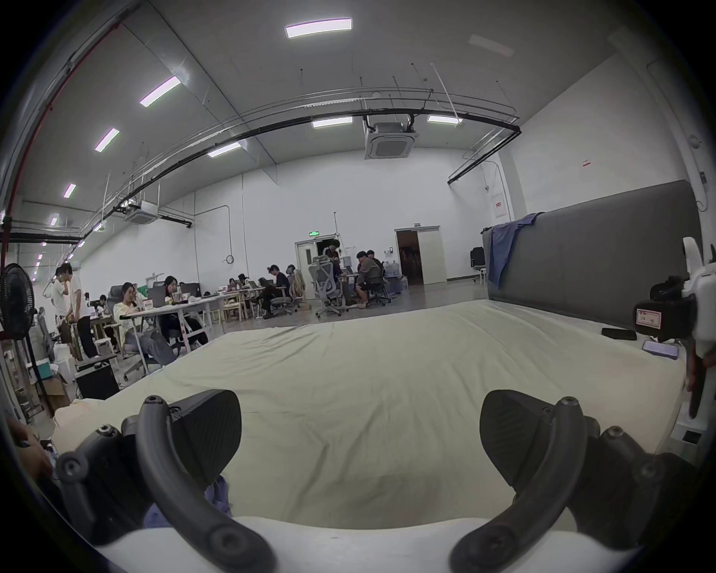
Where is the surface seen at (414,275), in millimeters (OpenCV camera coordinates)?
(2021, -421, 7471)

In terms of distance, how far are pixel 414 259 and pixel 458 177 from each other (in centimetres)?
341.0

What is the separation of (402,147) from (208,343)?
464.7cm

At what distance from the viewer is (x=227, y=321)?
189.93 inches

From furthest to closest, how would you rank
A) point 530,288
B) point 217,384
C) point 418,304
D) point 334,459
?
1. point 418,304
2. point 530,288
3. point 217,384
4. point 334,459

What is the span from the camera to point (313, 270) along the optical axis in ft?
13.083

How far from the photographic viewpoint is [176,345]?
213.5 cm

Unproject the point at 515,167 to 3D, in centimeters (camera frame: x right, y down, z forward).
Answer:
(578.9, -441.4, 561.6)

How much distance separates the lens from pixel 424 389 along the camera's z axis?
492 mm

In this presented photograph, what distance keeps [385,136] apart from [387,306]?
3.459 metres

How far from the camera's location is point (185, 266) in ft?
22.743

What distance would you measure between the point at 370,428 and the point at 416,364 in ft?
1.028

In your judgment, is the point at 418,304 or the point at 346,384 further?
the point at 418,304

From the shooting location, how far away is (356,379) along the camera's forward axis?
0.598 m

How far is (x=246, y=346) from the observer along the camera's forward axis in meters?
1.016

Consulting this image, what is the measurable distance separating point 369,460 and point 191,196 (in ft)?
34.190

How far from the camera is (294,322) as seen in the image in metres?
3.900

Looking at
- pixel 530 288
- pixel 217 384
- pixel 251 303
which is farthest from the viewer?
pixel 251 303

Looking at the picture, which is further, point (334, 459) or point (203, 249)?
point (203, 249)

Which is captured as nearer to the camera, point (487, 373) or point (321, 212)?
point (487, 373)

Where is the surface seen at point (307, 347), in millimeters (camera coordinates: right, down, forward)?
(-233, 278, 932)

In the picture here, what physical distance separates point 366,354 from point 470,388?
0.428 meters

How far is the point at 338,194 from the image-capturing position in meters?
6.974
